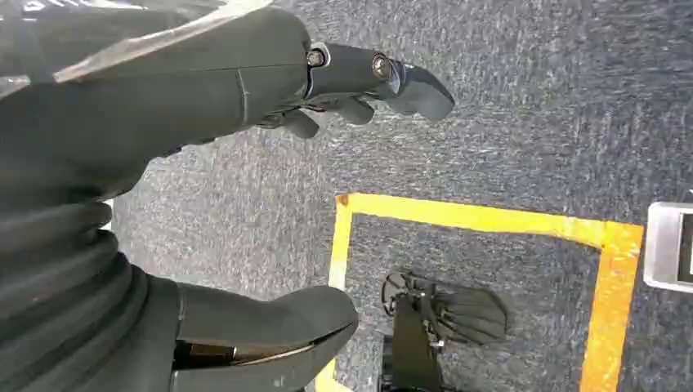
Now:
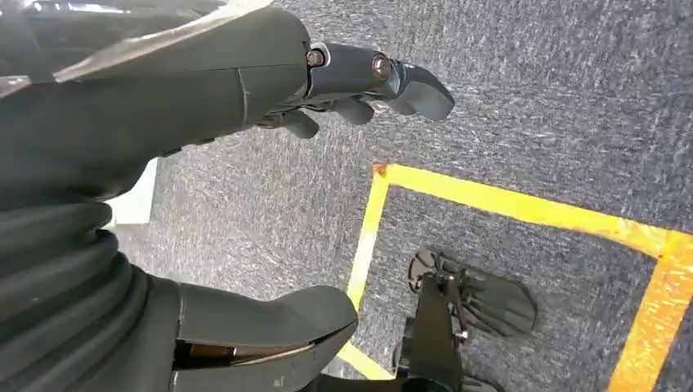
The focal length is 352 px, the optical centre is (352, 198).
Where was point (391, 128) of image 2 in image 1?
[348, 159]
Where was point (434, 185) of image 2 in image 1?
[395, 208]
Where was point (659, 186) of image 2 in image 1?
[590, 184]
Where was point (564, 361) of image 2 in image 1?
[538, 359]
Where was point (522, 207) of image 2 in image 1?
[478, 218]
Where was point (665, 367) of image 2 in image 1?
[625, 348]
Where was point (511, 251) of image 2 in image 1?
[475, 260]
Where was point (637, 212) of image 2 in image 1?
[576, 209]
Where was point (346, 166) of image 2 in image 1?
[309, 200]
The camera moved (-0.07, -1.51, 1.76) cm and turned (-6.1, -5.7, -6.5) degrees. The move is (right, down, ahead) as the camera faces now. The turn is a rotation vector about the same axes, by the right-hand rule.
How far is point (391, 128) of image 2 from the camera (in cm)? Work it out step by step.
Match in image 1: (348, 159)
Lens distortion: small
With the camera's turn undone = (348, 159) rotated by (6.1, 5.7, 6.5) degrees = (390, 122)
Parallax in y = 122 - 128 = -6 px, too small to triangulate
Depth ≈ 72.9 cm
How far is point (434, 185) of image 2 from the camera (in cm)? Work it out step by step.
Match in image 1: (395, 208)
Lens distortion: small
With the camera's turn undone = (395, 208) rotated by (6.1, 5.7, 6.5) degrees = (432, 177)
Parallax in y = 177 - 185 = -8 px, too small to triangulate
Depth ≈ 66.4 cm
